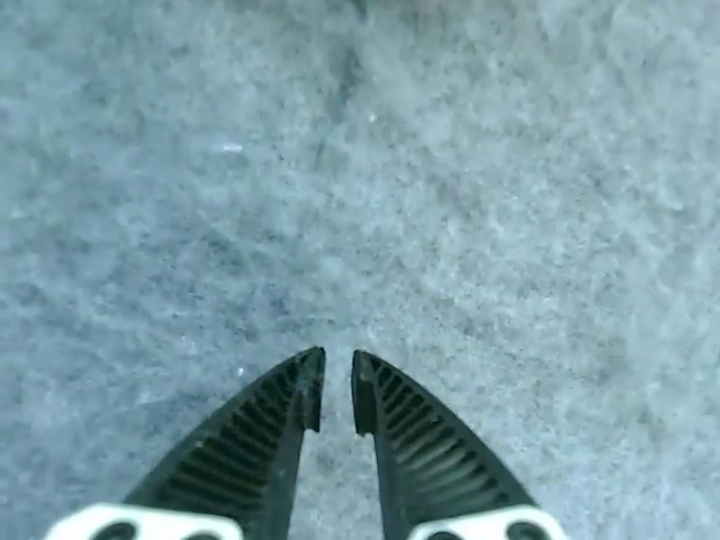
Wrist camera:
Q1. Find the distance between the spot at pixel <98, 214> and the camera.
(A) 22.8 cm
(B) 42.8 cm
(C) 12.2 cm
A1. (C) 12.2 cm

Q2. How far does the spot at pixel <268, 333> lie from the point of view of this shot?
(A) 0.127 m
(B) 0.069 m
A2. (A) 0.127 m

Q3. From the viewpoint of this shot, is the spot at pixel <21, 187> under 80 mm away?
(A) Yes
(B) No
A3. (B) No

